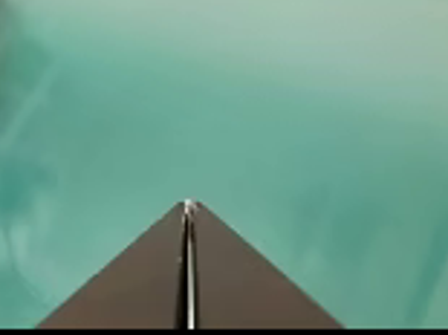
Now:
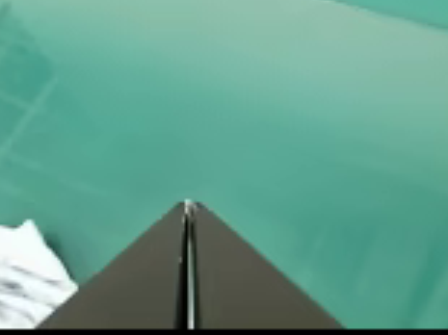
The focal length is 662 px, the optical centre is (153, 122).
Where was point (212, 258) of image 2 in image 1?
on the gripper
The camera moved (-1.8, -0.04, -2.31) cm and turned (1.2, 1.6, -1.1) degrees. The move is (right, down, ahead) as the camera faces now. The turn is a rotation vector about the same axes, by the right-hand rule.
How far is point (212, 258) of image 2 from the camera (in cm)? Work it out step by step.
In image 1: it moves with the camera, so can't triangulate
Estimated depth ≈ 13.1 cm
